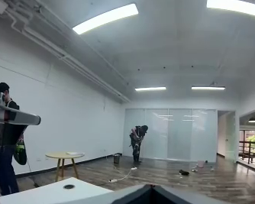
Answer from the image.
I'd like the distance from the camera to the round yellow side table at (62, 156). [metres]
1.34

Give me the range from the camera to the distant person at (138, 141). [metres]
3.66

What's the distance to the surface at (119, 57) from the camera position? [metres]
3.93

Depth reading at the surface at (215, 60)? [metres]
3.09

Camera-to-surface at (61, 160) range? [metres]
2.62

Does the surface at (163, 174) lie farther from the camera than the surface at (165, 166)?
nope

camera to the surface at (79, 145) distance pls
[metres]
3.22

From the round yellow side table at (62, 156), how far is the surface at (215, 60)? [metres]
4.47

